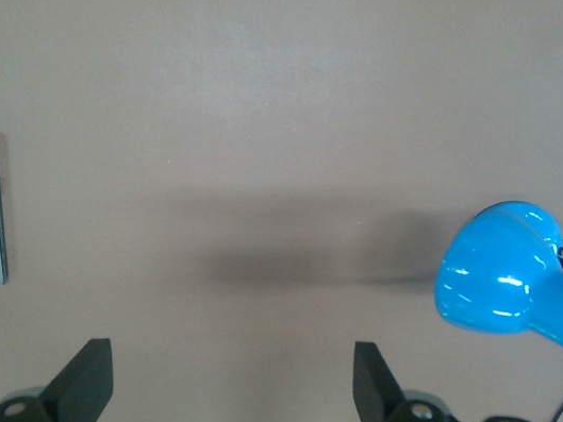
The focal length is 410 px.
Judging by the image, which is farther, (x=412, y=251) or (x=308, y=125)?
(x=412, y=251)

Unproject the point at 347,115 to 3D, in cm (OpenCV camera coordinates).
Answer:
(8.6, -12.5, 53.9)

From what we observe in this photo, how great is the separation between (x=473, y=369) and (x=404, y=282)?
17.8 cm

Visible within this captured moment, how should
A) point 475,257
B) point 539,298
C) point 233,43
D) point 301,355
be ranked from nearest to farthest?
point 539,298 → point 475,257 → point 233,43 → point 301,355

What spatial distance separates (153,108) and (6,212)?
0.809 feet

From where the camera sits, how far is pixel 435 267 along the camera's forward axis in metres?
0.590

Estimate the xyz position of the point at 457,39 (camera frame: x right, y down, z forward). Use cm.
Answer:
(22.4, -21.9, 52.7)

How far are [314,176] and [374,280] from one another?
0.171m

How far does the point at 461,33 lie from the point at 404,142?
153mm

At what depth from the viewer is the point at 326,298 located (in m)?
0.590

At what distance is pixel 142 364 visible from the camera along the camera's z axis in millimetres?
597

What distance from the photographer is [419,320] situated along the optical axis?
605 millimetres

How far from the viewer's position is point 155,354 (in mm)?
595

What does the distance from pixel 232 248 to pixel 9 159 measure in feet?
1.047

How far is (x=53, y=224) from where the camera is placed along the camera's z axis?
1.794 feet

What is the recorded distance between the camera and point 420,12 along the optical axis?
0.518 m

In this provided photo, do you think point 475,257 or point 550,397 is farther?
point 550,397

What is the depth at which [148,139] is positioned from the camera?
20.91 inches

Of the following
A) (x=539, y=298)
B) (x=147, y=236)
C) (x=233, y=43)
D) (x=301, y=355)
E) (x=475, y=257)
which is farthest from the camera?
(x=301, y=355)

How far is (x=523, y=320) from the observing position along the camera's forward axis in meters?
0.334

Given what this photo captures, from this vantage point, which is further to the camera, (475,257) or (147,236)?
(147,236)

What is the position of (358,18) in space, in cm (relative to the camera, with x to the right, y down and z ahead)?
(9.6, -24.3, 51.5)

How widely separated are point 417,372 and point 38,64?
677 mm
